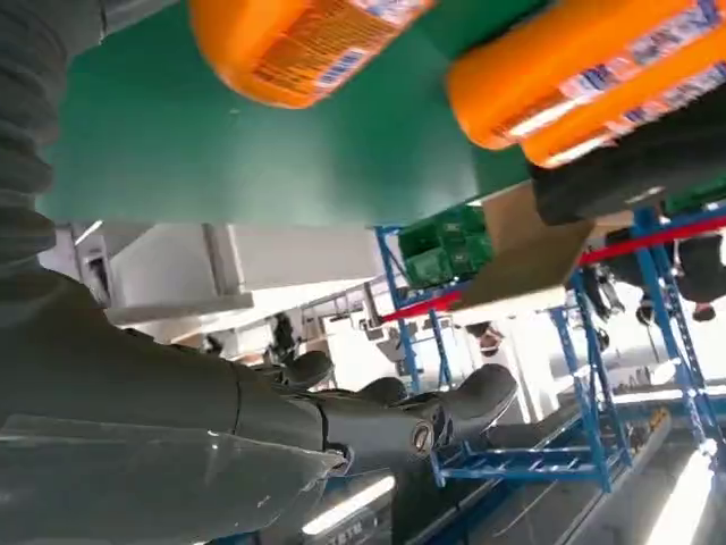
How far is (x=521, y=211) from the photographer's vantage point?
89.0cm

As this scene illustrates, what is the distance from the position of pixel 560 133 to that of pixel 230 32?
1.135ft

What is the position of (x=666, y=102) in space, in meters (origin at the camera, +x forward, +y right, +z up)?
(0.412, 0.265, 0.148)

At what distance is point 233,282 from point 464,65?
3.834ft

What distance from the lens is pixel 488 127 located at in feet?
1.262

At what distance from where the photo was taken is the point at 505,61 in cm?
35.3

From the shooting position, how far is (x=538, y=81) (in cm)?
34.5

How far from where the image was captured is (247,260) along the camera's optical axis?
1.446m

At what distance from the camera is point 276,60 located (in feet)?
0.769

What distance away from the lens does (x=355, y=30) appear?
22.6cm

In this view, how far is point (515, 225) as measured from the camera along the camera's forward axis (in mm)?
902

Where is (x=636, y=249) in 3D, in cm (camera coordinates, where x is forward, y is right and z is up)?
(226.9, 131.2, 11.1)

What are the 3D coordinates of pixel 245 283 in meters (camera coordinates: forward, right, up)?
(1.416, -0.332, -0.031)

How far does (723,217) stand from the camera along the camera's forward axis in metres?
1.993

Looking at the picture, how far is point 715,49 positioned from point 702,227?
208.8cm

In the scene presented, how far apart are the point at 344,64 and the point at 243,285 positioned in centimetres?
121.7
